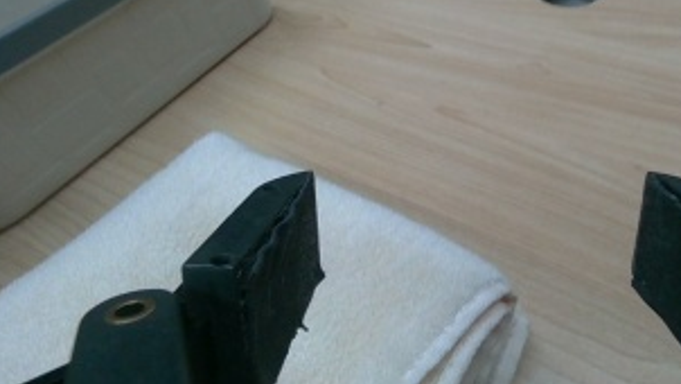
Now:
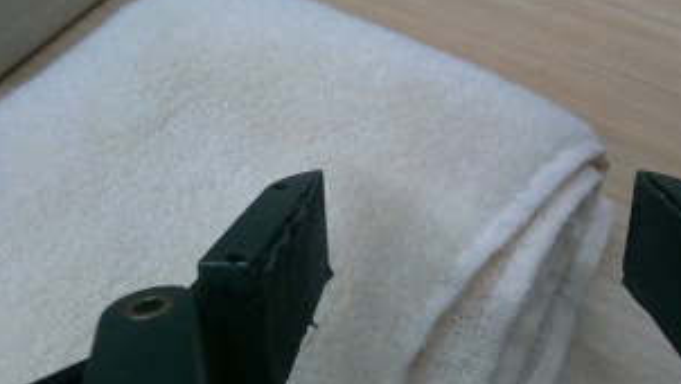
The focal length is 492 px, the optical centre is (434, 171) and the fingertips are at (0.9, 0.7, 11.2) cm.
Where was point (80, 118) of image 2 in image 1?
[127, 270]
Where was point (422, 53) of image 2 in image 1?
[383, 217]
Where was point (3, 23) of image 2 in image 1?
[42, 168]
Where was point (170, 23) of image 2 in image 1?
[195, 193]
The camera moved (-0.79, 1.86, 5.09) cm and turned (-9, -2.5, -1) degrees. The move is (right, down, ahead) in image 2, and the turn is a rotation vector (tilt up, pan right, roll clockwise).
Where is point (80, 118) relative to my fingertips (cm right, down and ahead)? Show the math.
Same point in image 1: (127, 270)
Lens distortion: small
Without the rotation = (127, 270) rotated by (9, 2.5, 1) degrees = (160, 185)
Disparity in x = 160 − 80 = 80 px
Pixels from centre = 160 − 434 = -274 px
Depth = (focal length × move right − pixels from centre × move ahead) / disparity = (492 × (-0.79) − (-274) × 5.09) / 80 = (-388.68 − (-1394.66)) / 80 = 1005.98 / 80 = 12.6 cm
Right of the camera = (x − centre x) × depth / focal length = (80 − 434) × 12.6 / 492 = -9.1 cm
Down from the camera = (y − centre y) × depth / focal length = (118 − 171) × 12.6 / 492 = -1.4 cm
Offset = (right, down, depth) − fingertips = (-9.1, -1.4, 12.6) − (0.9, 0.7, 11.2) = (-10.0, -2.1, 1.4) cm
Between the fingers? no
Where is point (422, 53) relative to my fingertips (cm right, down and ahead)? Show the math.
Same point in image 1: (383, 217)
Lens distortion: small
Without the rotation = (383, 217) rotated by (9, 2.5, 1) degrees = (405, 139)
Disparity in y = 139 − 53 = 86 px
Pixels from centre = 139 − 171 = -32 px
Depth = (focal length × move down − pixels from centre × move ahead) / disparity = (492 × 1.86 − (-32) × 5.09) / 86 = (915.12 − (-162.88)) / 86 = 1078 / 86 = 12.5 cm
Right of the camera = (x − centre x) × depth / focal length = (422 − 434) × 12.5 / 492 = -0.3 cm
Down from the camera = (y − centre y) × depth / focal length = (53 − 171) × 12.5 / 492 = -3.0 cm
Offset = (right, down, depth) − fingertips = (-0.3, -3.0, 12.5) − (0.9, 0.7, 11.2) = (-1.2, -3.7, 1.3) cm
Between the fingers? no
